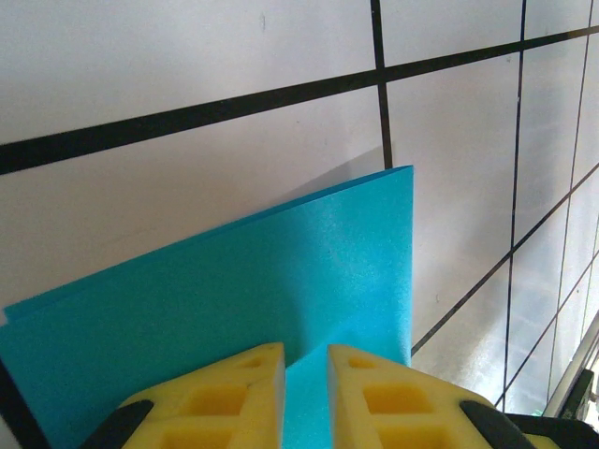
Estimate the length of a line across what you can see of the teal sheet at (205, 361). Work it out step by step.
Actual size ≈ 10.1 cm
Opposite edges: (39, 421), (410, 288)
Size in pixels = √((410 - 39)² + (421 - 288)²) = 394 px
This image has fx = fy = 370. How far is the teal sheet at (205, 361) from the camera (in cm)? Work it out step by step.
Distance = focal length × actual size / size in pixels = 370 × 10.1 / 394 = 9.5 cm
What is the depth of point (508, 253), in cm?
19.2
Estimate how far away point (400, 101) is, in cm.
10.9
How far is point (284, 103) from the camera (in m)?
0.082
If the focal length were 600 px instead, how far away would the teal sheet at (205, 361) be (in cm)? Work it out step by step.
Distance = focal length × actual size / size in pixels = 600 × 10.1 / 394 = 15.4 cm
